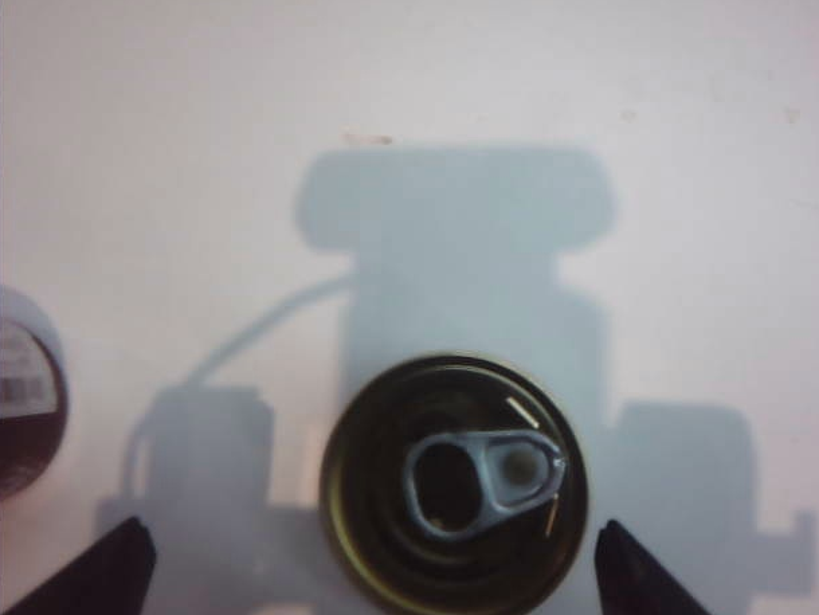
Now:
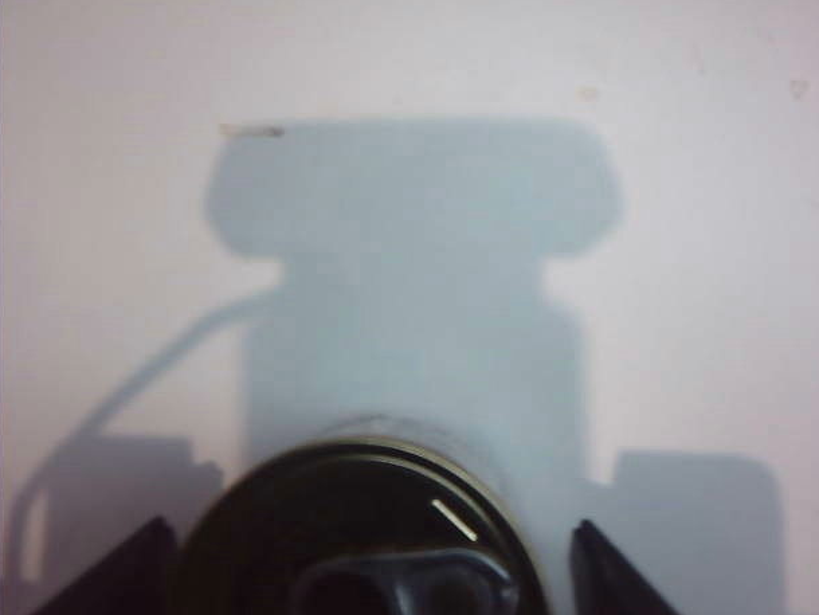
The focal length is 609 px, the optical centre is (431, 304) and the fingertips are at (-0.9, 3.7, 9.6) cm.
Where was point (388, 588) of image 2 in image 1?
[476, 455]
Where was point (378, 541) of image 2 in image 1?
[467, 426]
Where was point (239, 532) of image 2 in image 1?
[369, 419]
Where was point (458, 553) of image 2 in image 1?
[525, 433]
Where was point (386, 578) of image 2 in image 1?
[475, 447]
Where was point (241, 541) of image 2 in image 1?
[370, 425]
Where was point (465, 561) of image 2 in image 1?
[529, 439]
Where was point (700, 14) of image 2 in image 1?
[717, 53]
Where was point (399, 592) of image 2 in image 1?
[483, 459]
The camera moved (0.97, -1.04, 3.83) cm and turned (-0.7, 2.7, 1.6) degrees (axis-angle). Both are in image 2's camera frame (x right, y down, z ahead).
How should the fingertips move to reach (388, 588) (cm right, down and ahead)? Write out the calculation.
Same point in image 1: (476, 455)
Lens distortion: small
Without the rotation = (476, 455) rotated by (0.7, -2.7, -1.6) degrees = (451, 446)
Shift in y = 446 - 588 = -142 px
Pixels from centre = 446 - 304 = 142 px
Depth = (focal length × move down - pixels from centre × move ahead) / shift = (609 × (-1.04) - 142 × 3.83) / (-142) = (-633.36 - 543.86) / (-142) = -1177.22 / (-142) = 8.3 cm
Right of the camera = (x - centre x) × depth / focal length = (388 - 431) × 8.3 / 609 = -0.6 cm
Down from the camera = (y - centre y) × depth / focal length = (588 - 304) × 8.3 / 609 = 3.9 cm
Offset = (right, down, depth) - fingertips = (-0.6, 3.9, 8.3) - (-0.9, 3.7, 9.6) = (0.3, 0.2, -1.3) cm
Between the fingers? yes
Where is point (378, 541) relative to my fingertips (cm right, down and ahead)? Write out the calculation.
Same point in image 1: (467, 426)
Lens distortion: small
Without the rotation = (467, 426) rotated by (0.7, -2.7, -1.6) degrees = (441, 417)
Shift in y = 417 - 541 = -124 px
Pixels from centre = 417 - 304 = 113 px
Depth = (focal length × move down - pixels from centre × move ahead) / shift = (609 × (-1.04) - 113 × 3.83) / (-124) = (-633.36 - 432.79) / (-124) = -1066.15 / (-124) = 8.6 cm
Right of the camera = (x - centre x) × depth / focal length = (378 - 431) × 8.6 / 609 = -0.7 cm
Down from the camera = (y - centre y) × depth / focal length = (541 - 304) × 8.6 / 609 = 3.3 cm
Offset = (right, down, depth) - fingertips = (-0.7, 3.3, 8.6) - (-0.9, 3.7, 9.6) = (0.2, -0.4, -1.0) cm
Between the fingers? yes
